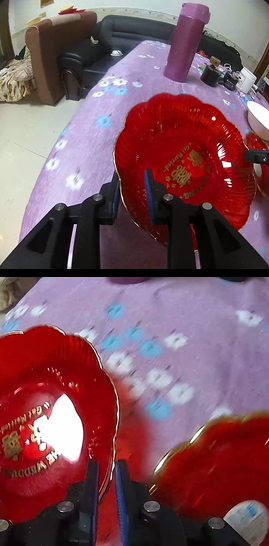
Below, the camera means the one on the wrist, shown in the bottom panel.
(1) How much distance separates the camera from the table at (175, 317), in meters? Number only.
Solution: 0.209
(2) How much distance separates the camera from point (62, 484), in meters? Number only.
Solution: 0.165
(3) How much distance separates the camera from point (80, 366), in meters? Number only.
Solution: 0.174
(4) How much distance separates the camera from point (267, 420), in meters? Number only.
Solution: 0.132
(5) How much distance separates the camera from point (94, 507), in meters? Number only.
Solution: 0.079
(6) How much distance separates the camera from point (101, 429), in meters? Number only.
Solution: 0.157
